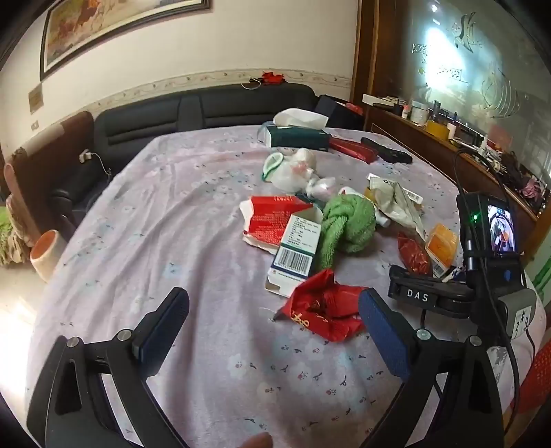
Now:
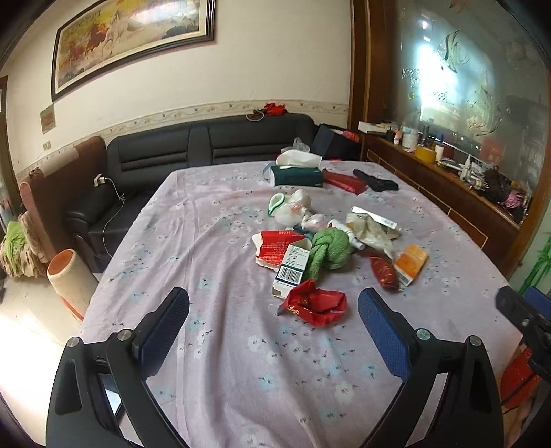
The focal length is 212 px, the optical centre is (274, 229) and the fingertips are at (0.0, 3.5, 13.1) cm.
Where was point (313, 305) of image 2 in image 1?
[329, 308]
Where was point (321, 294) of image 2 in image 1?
[342, 292]
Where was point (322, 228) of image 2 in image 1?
[335, 196]
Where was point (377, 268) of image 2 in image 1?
[408, 252]
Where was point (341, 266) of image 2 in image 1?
[363, 248]
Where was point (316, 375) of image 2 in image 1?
[331, 412]
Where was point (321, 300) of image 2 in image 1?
[341, 300]
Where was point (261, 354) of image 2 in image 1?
[248, 385]
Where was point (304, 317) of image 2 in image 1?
[316, 331]
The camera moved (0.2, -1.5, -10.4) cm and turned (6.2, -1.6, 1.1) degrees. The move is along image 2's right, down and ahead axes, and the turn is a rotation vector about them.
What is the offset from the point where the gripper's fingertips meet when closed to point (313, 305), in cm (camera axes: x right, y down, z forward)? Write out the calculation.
In image 1: (329, 308)
Lens distortion: small
Without the rotation = (329, 308) rotated by (-6.2, 1.6, -1.1) degrees = (340, 335)
Disparity in y = 335 - 305 = 30 px
Pixels from centre = 335 - 229 = 106 px
Depth = (focal length * move down - pixels from centre * move ahead) / disparity = (212 * (-1.5) - 106 * (-10.4)) / 30 = (-318 - (-1102.4)) / 30 = 784.4 / 30 = 26.1 cm
Right of the camera ≈ 5.1 cm
Down from the camera ≈ 9.9 cm
Offset = (right, down, depth) - fingertips = (5.1, 9.9, 26.1) - (0.0, 3.5, 13.1) = (5.1, 6.4, 13.0) cm
If I closed now, would that point be between the fingertips? no
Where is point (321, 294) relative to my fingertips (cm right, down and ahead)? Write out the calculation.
In image 1: (342, 292)
Lens distortion: small
Without the rotation = (342, 292) rotated by (-6.2, 1.6, -1.1) degrees = (353, 317)
Disparity in x = 353 - 321 = 32 px
Pixels from centre = 353 - 274 = 79 px
Depth = (focal length * move right - pixels from centre * move ahead) / disparity = (212 * 0.2 - 79 * (-10.4)) / 32 = (42.4 - (-821.6)) / 32 = 864 / 32 = 27.0 cm
Right of the camera ≈ 6.4 cm
Down from the camera ≈ 8.8 cm
Offset = (right, down, depth) - fingertips = (6.4, 8.8, 27.0) - (0.0, 3.5, 13.1) = (6.4, 5.3, 13.9) cm
If I closed now, would that point be between the fingertips? no
